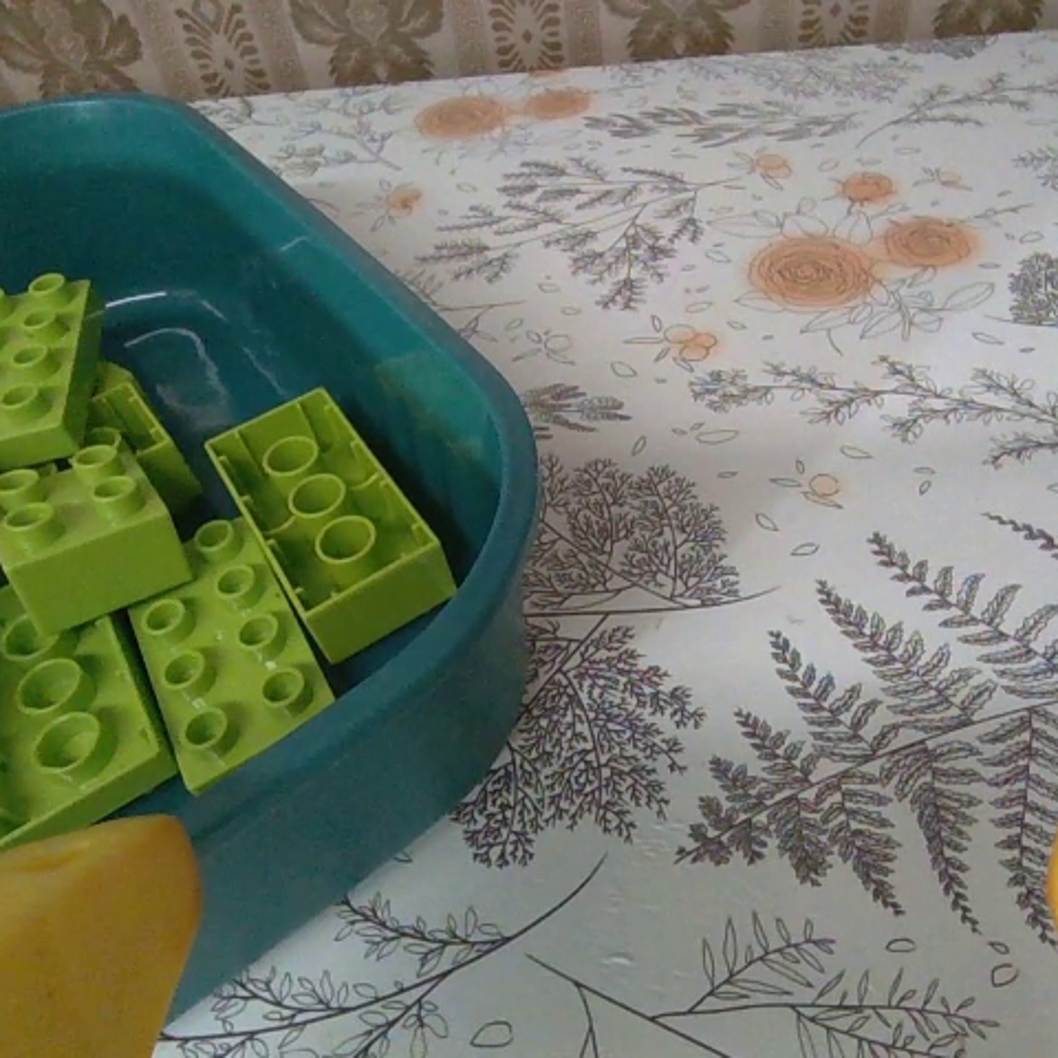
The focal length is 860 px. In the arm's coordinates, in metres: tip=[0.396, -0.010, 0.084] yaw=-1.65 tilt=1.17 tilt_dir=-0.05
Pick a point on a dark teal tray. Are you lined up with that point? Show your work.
Dark teal tray: pixel (245, 303)
Where the gripper would land if it went straight down: (652, 1012)
Gap right in the image ≈ -0.112 m
Gap up in the image ≈ 0.190 m
Image right, in the arm's axes = (cos(yaw), sin(yaw)) = (cos(-1.65), sin(-1.65)) = (-0.079, -0.997)
Image up, in the arm's axes = (-sin(yaw), cos(yaw)) = (0.997, -0.079)
Move = gap right · image right + gap up · image up = -0.112 · (-0.079, -0.997) + 0.190 · (0.997, -0.079) = (0.198, 0.097) m
New position = tip + move = (0.396, -0.010) + (0.198, 0.097) = (0.594, 0.087) m
Distance to move = √(0.198² + 0.097²) = 0.220 m
Lined up (within 0.02 m)? 0.220 ≥ 0.02, so no
